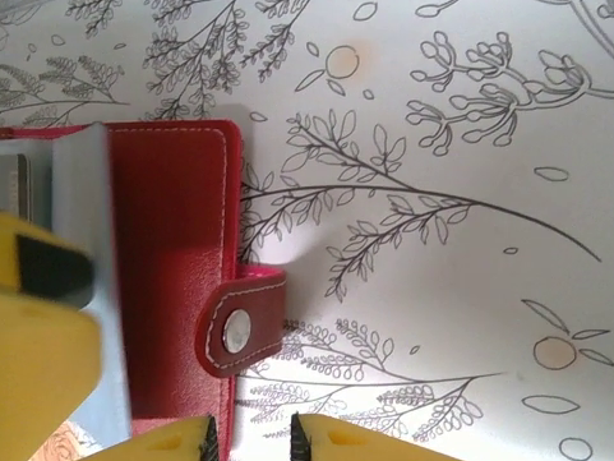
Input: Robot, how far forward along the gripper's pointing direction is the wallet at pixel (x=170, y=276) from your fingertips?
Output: 64 millimeters.
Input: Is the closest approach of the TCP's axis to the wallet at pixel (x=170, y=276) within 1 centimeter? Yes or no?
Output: No.
